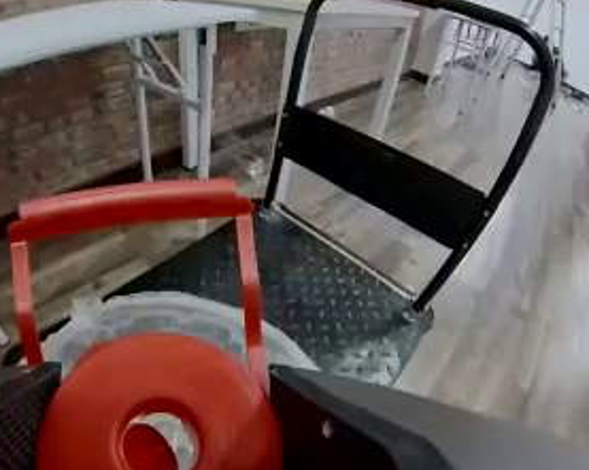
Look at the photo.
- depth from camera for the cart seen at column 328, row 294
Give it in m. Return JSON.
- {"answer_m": 0.840}
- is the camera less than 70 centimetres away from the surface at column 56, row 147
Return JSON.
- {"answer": false}
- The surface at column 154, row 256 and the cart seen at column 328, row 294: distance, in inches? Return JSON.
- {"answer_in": 22.6}
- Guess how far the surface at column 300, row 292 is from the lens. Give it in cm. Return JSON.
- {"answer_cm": 82.4}
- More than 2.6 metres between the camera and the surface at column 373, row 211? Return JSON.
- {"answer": false}
